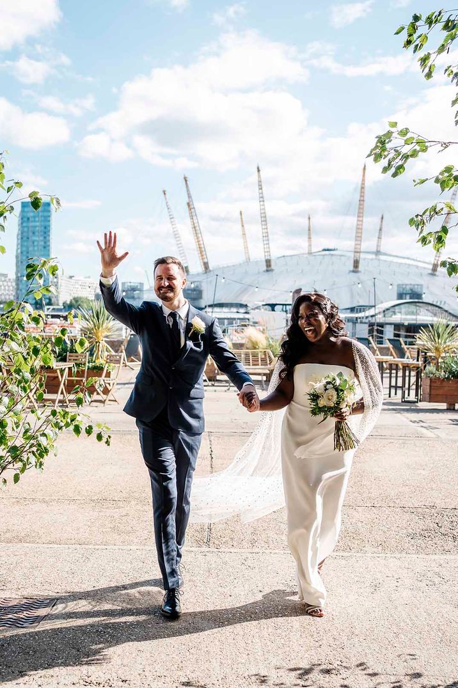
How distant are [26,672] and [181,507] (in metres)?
1.26

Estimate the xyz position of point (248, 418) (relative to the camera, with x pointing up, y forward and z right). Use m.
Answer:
(-1.28, 11.57, 0.33)

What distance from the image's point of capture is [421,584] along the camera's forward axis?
13.3 feet

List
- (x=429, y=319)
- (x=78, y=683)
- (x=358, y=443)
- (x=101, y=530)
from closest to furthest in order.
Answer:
(x=78, y=683) < (x=358, y=443) < (x=101, y=530) < (x=429, y=319)

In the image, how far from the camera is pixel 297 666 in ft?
9.97

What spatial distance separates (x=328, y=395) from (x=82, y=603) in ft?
5.84

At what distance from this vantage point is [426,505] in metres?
5.89

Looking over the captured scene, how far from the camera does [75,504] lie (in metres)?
5.80

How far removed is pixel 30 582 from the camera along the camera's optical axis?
13.1 feet

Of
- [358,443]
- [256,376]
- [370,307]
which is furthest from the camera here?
[370,307]

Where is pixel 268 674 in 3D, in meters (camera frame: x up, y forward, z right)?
(-1.45, 2.96, 0.18)

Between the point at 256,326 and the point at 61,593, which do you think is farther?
the point at 256,326

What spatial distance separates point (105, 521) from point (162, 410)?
1830 mm

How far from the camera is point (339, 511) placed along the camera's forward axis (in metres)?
3.91

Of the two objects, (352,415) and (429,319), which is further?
(429,319)

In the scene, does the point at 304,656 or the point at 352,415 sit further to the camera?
the point at 352,415

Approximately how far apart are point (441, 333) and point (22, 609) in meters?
13.3

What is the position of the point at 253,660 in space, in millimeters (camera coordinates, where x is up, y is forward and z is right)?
(-1450, 3094, 113)

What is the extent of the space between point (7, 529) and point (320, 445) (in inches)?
103

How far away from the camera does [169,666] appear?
3.01m

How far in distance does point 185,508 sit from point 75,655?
105cm

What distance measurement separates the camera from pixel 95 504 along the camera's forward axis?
5797mm

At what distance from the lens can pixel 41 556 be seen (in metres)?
4.42
